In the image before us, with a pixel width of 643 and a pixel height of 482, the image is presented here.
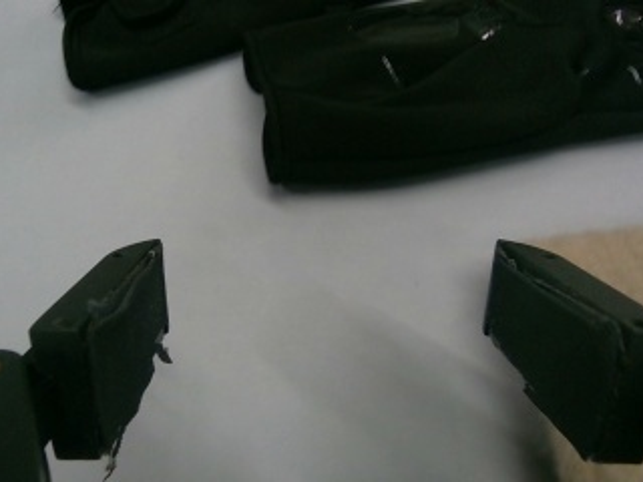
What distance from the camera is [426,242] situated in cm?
15.1

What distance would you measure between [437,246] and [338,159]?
0.045m

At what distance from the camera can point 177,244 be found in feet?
0.488

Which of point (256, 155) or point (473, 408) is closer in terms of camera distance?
point (473, 408)

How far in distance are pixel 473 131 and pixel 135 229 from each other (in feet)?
0.405

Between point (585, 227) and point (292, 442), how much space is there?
0.120m

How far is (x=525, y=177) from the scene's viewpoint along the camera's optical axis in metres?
0.165

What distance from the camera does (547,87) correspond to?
16.1 cm

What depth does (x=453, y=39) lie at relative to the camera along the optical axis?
0.567 feet

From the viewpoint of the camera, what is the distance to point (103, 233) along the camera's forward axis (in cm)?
15.1

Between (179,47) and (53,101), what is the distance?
6.2 centimetres

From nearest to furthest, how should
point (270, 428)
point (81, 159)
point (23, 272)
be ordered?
point (270, 428) < point (23, 272) < point (81, 159)

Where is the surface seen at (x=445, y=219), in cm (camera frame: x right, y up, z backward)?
(4.2, 0.7, -15.5)

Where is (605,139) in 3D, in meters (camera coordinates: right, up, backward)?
(0.108, 0.039, -0.174)

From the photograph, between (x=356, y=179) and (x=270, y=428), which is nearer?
(x=270, y=428)

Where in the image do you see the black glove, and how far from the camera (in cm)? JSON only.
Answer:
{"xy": [467, 91], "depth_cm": 16.0}

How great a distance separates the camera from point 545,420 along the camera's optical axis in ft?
0.409

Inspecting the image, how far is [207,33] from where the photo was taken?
7.43 inches
